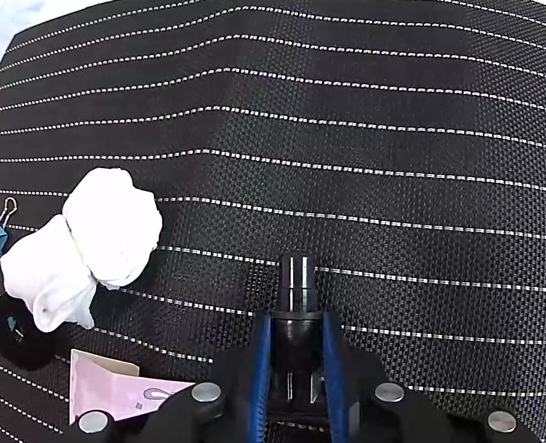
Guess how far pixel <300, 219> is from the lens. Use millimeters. 140 millimeters
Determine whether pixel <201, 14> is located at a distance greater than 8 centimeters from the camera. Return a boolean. true
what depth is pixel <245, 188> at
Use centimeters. 14.5 centimeters
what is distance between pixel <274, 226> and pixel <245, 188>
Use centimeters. 1.9 centimeters
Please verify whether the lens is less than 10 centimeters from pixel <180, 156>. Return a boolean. false
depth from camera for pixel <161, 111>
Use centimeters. 16.5 centimeters
